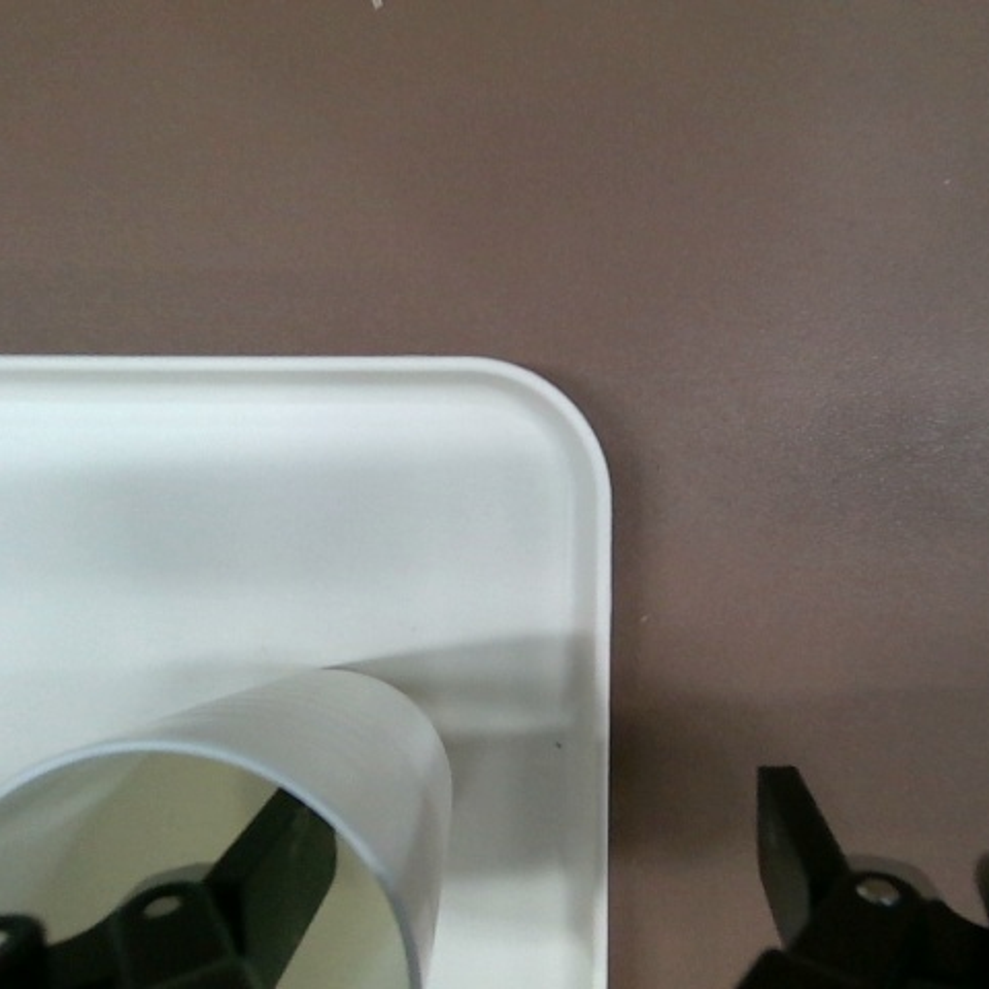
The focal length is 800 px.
Query: If the tray near [167, 534] were pushed directly toward the centre of the photo, which way would it move in the image, right or left?
Result: right
Query: In which direction, right or left, would the white IKEA cup near [130, 808] travel across the frame if it were brought toward the middle?
Result: right
